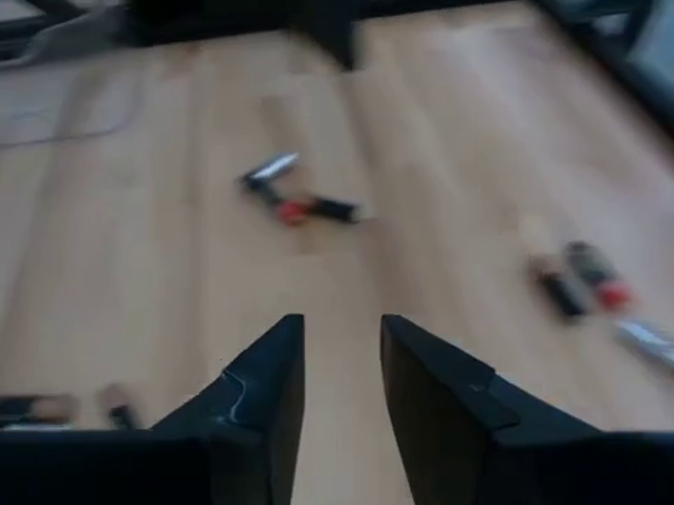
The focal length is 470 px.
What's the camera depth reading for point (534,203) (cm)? 36.1 cm
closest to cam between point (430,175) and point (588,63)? point (430,175)
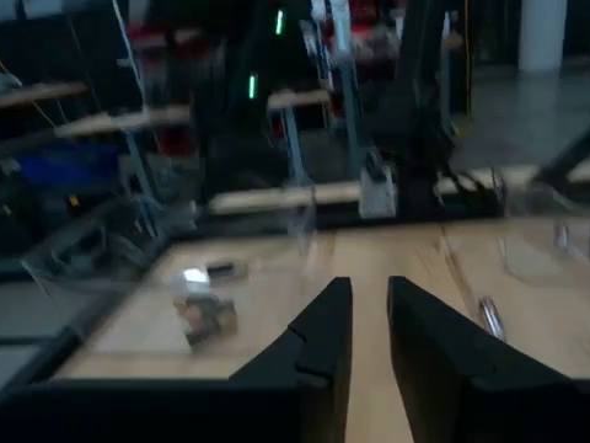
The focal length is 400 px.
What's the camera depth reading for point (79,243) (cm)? 43.6 cm
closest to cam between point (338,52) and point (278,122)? point (338,52)
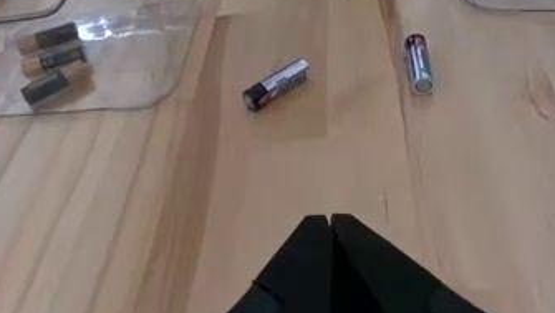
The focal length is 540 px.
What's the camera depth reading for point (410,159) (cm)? 30.2 cm
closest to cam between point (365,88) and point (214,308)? point (214,308)
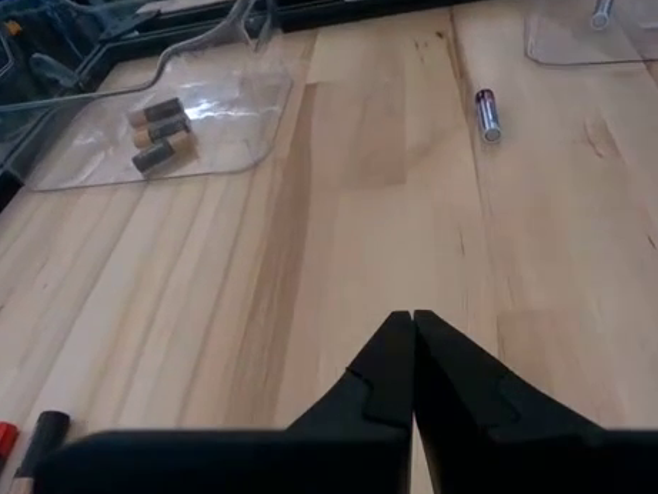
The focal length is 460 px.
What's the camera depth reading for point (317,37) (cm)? 48.8 cm
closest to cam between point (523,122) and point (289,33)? point (523,122)
